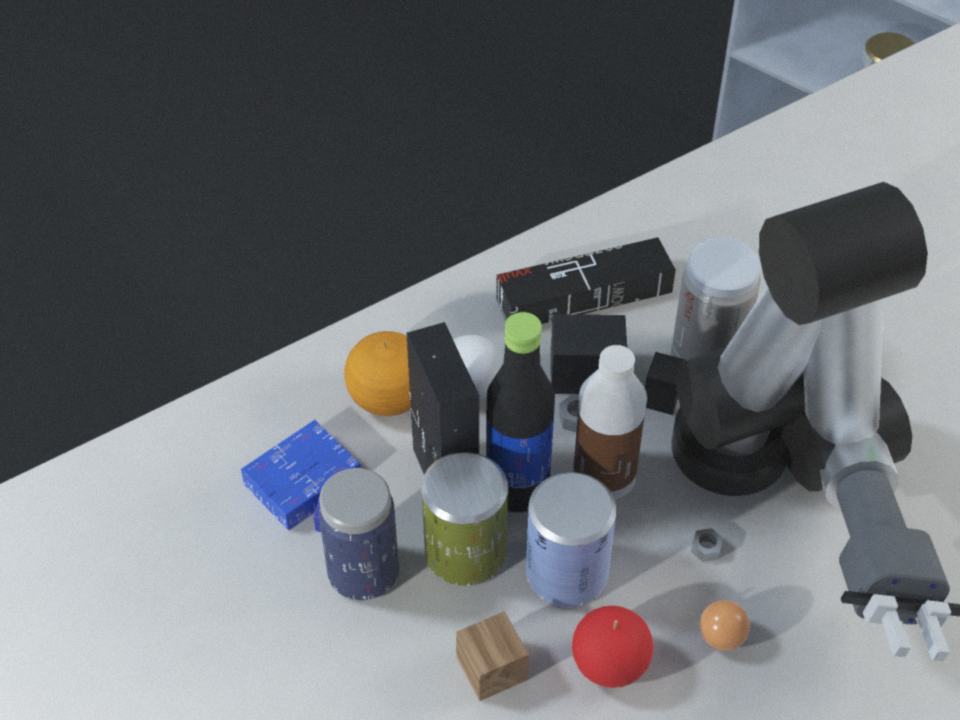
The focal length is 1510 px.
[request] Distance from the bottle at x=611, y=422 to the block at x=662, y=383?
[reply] That's roughly 0.5 ft.
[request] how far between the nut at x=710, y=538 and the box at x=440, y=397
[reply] Straight line: 1.0 ft.
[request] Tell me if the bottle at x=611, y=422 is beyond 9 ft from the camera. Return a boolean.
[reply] false
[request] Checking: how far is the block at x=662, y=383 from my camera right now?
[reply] It's 4.7 ft away.
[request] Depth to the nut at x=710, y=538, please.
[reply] It's about 4.5 ft away.
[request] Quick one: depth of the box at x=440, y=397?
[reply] Depth: 4.2 ft.
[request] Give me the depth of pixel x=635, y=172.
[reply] Somewhere near 9.7 ft.
